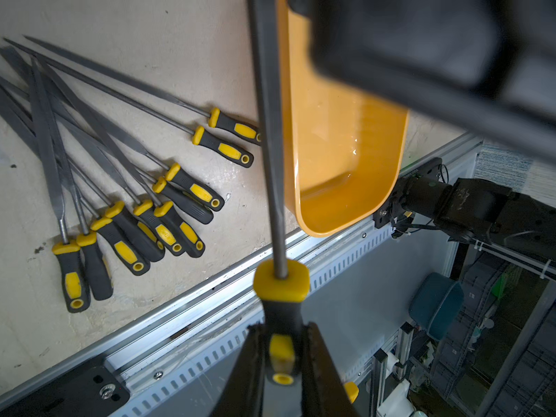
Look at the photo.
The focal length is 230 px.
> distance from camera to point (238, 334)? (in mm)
328
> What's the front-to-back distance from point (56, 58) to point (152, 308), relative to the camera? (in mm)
100
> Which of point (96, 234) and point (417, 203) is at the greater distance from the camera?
point (417, 203)
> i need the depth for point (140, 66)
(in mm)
177
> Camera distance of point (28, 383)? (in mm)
218
